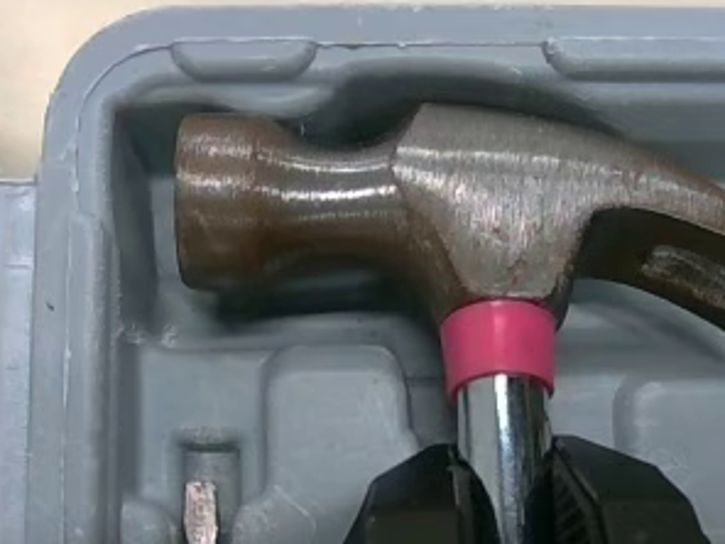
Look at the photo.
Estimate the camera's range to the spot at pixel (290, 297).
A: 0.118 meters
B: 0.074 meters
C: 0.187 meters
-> A
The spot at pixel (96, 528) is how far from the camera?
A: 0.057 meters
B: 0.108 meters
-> B
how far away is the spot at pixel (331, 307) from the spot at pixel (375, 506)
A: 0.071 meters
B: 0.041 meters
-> B
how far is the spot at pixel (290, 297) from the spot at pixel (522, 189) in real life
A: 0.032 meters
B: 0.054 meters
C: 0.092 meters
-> A
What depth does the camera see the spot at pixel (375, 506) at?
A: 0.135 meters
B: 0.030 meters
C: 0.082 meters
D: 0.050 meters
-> C
